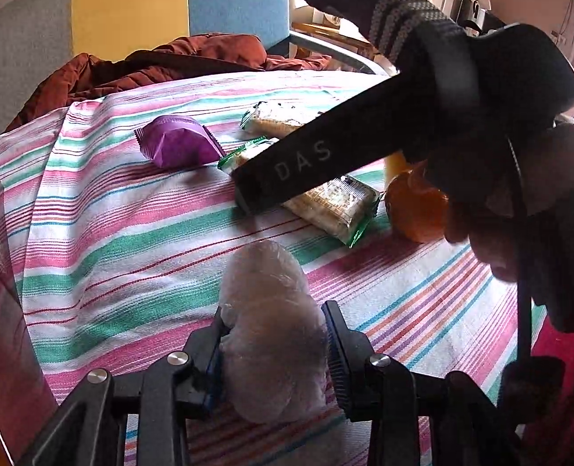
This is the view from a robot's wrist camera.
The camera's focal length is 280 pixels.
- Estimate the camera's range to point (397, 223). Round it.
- Approx. 16 cm.
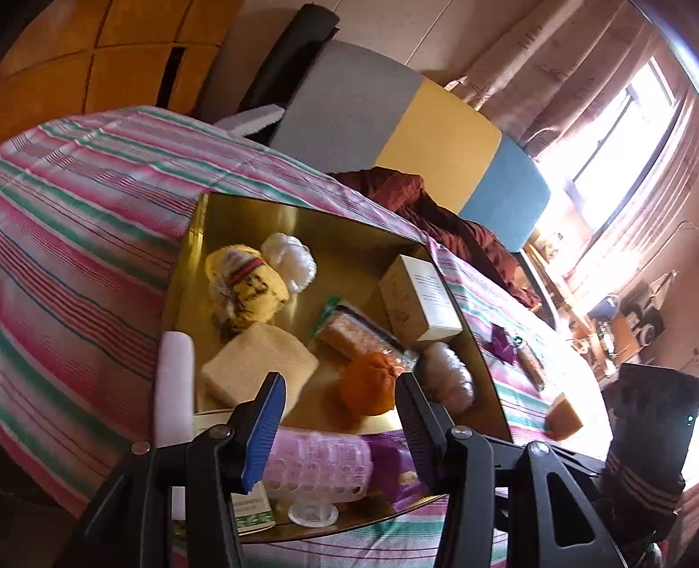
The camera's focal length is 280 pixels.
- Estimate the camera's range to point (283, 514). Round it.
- Approx. 11 cm.
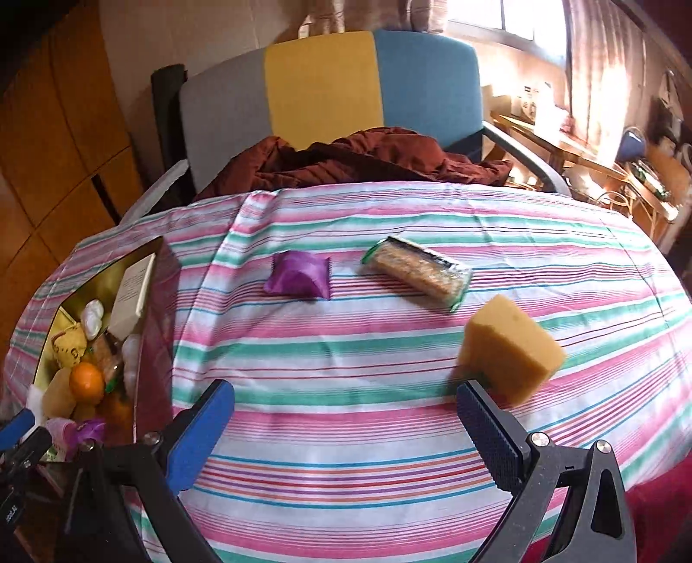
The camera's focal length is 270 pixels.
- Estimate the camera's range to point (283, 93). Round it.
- Approx. 66 cm.
